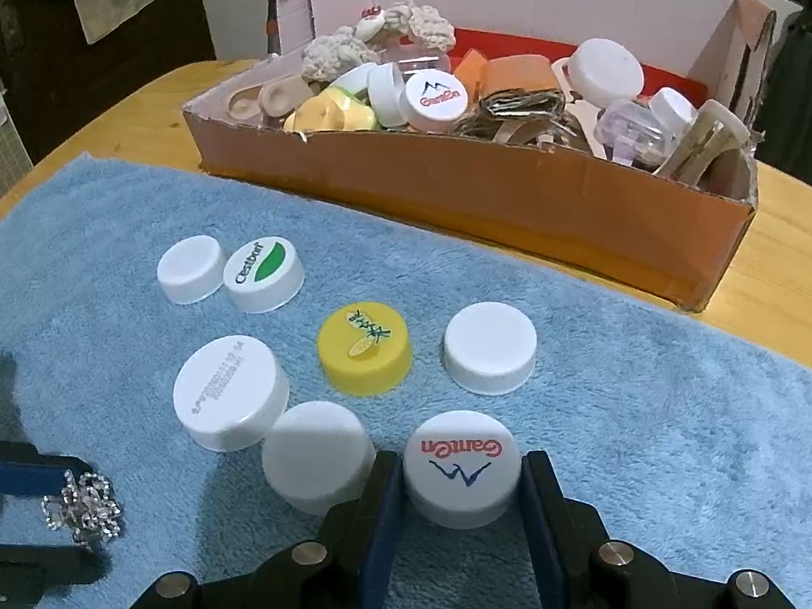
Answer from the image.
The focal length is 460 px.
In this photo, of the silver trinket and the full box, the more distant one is the full box.
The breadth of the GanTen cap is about 3cm.
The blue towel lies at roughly 13cm from the camera.
